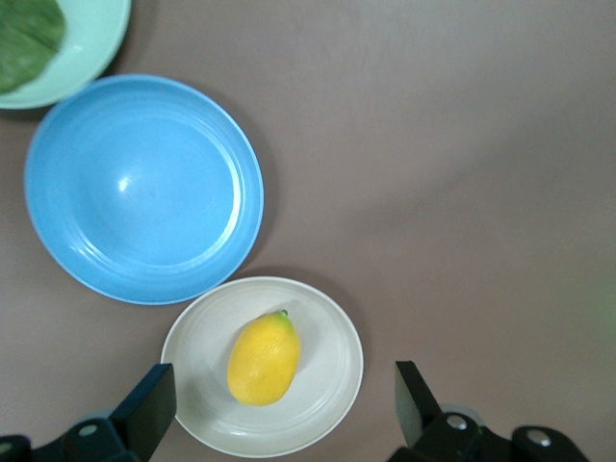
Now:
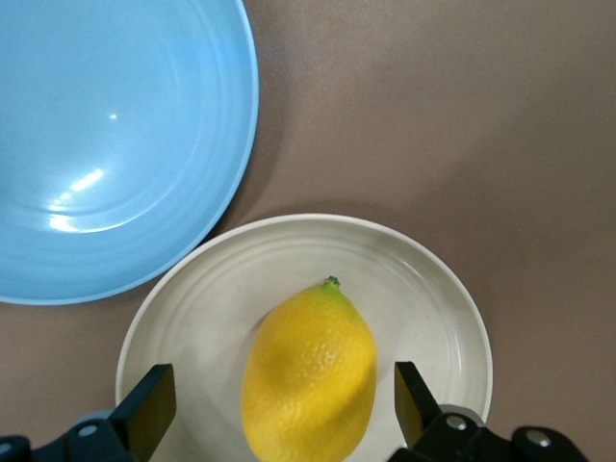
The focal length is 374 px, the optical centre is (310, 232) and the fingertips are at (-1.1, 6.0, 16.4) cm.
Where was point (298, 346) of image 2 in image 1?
[261, 343]
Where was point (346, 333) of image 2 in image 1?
[285, 340]
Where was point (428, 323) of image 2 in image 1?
[335, 340]
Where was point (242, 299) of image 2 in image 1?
[235, 314]
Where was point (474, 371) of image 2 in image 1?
[354, 371]
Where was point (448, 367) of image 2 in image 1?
[342, 366]
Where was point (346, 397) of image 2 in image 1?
[280, 371]
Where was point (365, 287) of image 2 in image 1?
[303, 316]
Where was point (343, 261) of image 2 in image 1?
[293, 301]
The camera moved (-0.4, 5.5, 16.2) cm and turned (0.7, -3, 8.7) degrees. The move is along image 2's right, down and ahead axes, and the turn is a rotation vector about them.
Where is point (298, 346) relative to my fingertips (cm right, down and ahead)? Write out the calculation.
In image 1: (261, 343)
Lens distortion: small
With the camera's turn undone = (261, 343) rotated by (-0.7, 3, -8.7) degrees = (298, 352)
Shift in y = 352 − 346 = 6 px, too small to triangulate
Depth ≈ 15.7 cm
Right of the camera = (x − centre x) × depth ÷ focal length = (298 − 310) × 15.7 ÷ 374 = -0.5 cm
Down from the camera = (y − centre y) × depth ÷ focal length = (346 − 232) × 15.7 ÷ 374 = 4.8 cm
From the fingertips = (right, down, depth) − fingertips = (-0.5, 4.8, 15.7) − (-1.1, 6.0, 16.4) = (0.6, -1.2, -0.7) cm
Would the fingertips close on that exact spot? maybe
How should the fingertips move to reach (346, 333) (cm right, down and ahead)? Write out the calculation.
In image 1: (285, 340)
Lens distortion: small, but the parallax is too slight for a reliable depth
Depth ≈ 16.2 cm
Right of the camera = (x − centre x) × depth ÷ focal length = (346 − 310) × 16.2 ÷ 374 = 1.6 cm
Down from the camera = (y − centre y) × depth ÷ focal length = (333 − 232) × 16.2 ÷ 374 = 4.4 cm
From the fingertips = (right, down, depth) − fingertips = (1.6, 4.4, 16.2) − (-1.1, 6.0, 16.4) = (2.7, -1.6, -0.2) cm
Would the fingertips close on that exact spot? maybe
